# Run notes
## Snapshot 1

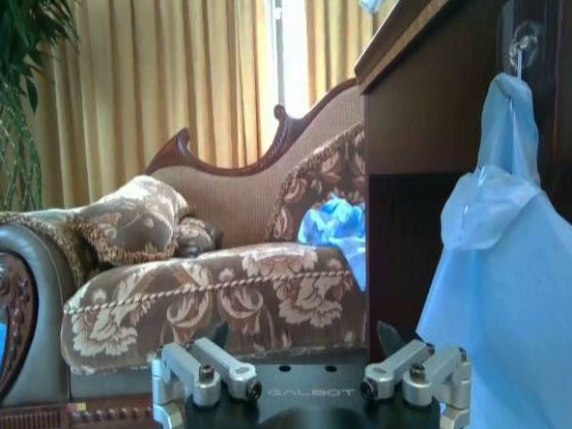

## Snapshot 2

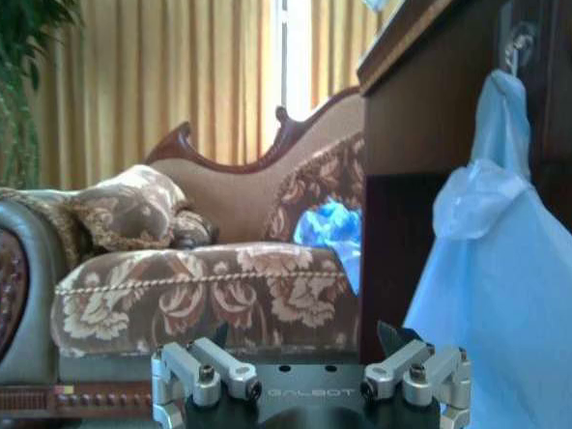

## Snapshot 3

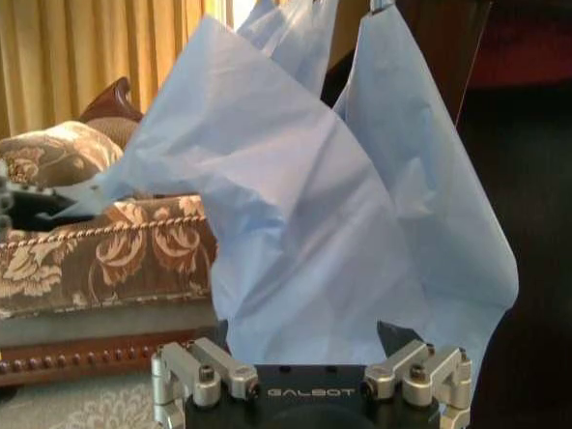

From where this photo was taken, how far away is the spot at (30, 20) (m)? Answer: about 2.13 metres
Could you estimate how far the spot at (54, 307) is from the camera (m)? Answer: about 0.84 metres
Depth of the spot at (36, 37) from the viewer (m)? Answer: about 2.15 metres
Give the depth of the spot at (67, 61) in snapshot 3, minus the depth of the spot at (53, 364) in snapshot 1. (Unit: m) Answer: 1.26 metres
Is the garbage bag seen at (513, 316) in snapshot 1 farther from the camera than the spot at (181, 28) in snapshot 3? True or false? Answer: false
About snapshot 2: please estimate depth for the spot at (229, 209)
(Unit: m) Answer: about 1.76 metres
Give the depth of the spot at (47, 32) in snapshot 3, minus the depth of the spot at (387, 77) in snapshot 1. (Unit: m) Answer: 1.66 metres
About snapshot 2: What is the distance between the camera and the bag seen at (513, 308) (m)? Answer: about 0.22 metres
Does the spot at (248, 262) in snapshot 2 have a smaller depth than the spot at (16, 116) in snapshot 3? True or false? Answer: true
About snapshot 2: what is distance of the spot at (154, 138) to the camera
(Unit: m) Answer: about 2.42 metres
